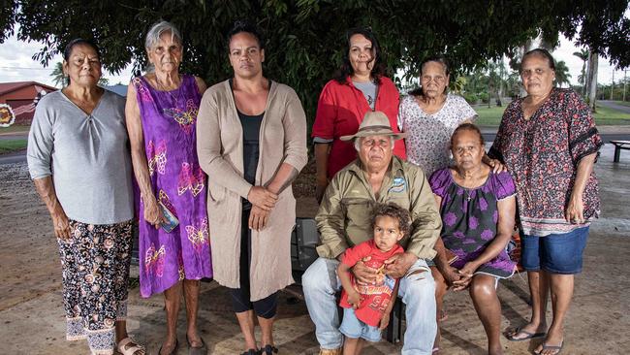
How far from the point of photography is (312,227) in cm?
382

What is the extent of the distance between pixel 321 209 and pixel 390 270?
0.57m

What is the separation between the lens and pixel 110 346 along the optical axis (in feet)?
10.5

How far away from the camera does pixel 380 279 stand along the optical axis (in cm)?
292

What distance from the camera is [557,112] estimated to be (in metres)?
3.23

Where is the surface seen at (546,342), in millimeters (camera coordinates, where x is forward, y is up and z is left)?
(3355, -1096, -1534)

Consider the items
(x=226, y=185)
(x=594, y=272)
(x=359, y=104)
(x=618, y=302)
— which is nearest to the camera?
(x=226, y=185)

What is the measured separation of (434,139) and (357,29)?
3.05 feet

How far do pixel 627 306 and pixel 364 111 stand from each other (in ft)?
8.86

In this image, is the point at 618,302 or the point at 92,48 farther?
the point at 618,302

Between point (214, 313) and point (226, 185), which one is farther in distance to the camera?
point (214, 313)

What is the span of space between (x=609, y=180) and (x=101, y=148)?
1034 centimetres

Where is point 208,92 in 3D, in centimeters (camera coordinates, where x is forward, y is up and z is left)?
(295, 49, 62)

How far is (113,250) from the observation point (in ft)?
10.2

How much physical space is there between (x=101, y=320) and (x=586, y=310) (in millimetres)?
3580

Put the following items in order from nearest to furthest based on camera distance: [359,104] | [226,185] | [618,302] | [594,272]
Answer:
[226,185] → [359,104] → [618,302] → [594,272]

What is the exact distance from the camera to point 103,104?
3037 mm

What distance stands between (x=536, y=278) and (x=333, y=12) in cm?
374

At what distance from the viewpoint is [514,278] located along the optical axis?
4734mm

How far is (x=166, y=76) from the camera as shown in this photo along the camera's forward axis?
303 cm

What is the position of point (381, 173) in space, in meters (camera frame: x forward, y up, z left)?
(3.13, 0.03, -0.41)

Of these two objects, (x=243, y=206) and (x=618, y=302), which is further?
(x=618, y=302)

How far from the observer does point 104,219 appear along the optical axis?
3018mm
